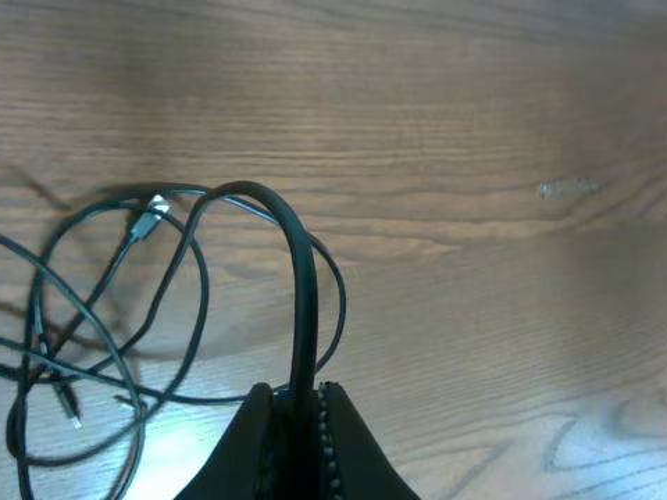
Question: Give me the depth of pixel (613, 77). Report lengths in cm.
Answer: Pixel (613, 77) sits about 50.3 cm away.

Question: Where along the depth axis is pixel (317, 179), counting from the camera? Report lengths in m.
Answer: It's about 0.351 m away.

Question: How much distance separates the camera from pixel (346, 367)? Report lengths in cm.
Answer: It's about 35.4 cm away.

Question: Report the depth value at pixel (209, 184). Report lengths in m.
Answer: Maybe 0.316 m.

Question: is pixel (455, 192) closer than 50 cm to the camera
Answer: Yep

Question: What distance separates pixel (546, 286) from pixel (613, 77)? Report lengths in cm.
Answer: About 24.7 cm apart.

